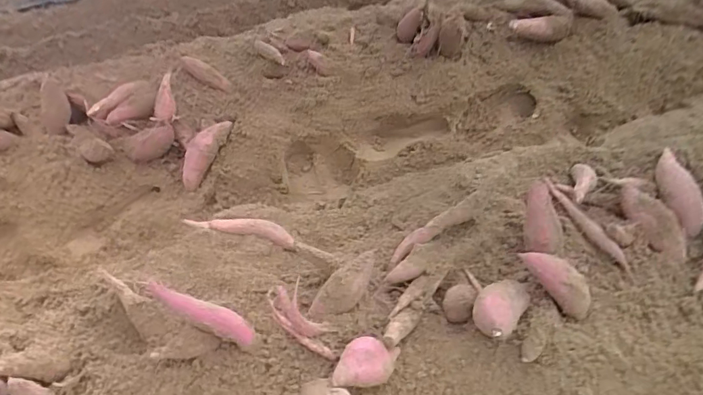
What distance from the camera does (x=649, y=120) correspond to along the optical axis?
1303 mm

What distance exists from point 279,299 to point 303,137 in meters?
0.67

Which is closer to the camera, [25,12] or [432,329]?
[432,329]

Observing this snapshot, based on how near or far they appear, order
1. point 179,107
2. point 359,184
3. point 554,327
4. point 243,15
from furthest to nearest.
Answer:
point 243,15 > point 179,107 > point 359,184 > point 554,327

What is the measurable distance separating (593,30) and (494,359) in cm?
113.5

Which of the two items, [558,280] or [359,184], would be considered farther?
[359,184]

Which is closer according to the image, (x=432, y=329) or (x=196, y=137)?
(x=432, y=329)

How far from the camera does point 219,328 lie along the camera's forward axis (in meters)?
0.86

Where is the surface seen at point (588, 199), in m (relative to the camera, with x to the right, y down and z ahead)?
(0.535, 0.004, 1.101)

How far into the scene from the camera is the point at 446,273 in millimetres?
1011

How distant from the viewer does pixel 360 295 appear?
92.7 centimetres

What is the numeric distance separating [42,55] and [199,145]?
1.19 m

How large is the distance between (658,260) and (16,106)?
6.065 feet

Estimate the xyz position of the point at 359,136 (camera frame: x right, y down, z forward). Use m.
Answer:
(0.025, -0.182, 1.470)

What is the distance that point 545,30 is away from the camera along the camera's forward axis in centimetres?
149.7

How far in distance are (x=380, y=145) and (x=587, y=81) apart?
650mm

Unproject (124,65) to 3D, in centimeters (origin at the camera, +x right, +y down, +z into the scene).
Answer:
(-81.3, -47.0, 174.2)

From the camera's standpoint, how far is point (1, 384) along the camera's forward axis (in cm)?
83.6

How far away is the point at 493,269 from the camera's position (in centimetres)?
101.7

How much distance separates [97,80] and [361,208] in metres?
1.06

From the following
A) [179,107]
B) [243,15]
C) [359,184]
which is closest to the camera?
[359,184]

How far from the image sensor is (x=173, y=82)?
1.61 m

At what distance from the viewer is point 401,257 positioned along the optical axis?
3.397 ft
